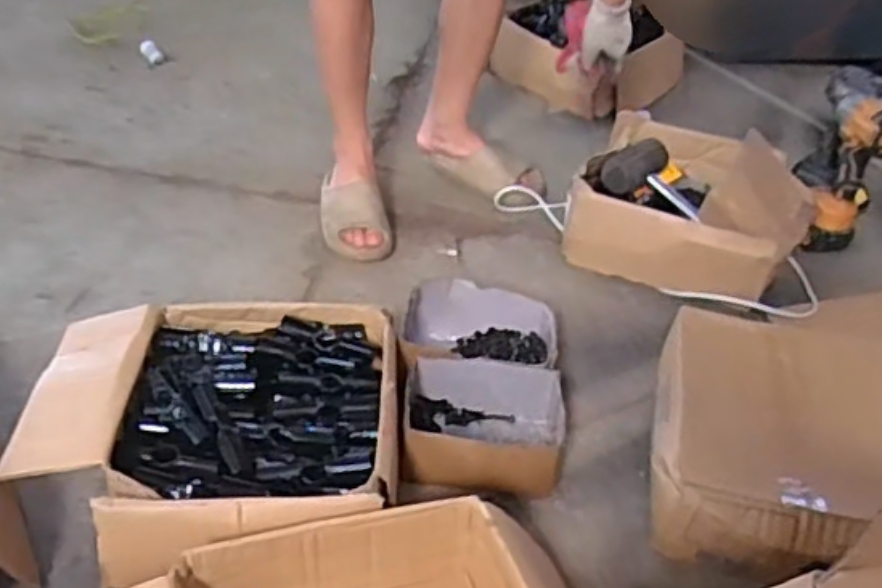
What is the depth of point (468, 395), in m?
1.15
